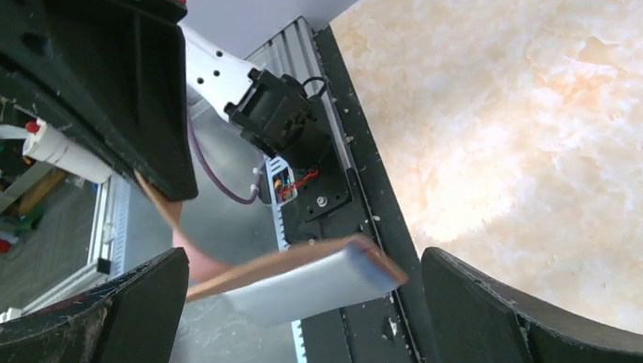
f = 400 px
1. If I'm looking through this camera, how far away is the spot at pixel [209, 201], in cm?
65.2 cm
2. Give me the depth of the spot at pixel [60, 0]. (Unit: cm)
14.6 cm
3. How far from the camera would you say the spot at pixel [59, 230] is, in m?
2.853 m
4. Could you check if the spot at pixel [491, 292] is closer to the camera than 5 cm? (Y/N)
N
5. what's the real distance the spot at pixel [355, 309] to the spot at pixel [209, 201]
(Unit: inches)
13.0 in
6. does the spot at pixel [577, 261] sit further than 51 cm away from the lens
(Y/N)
N
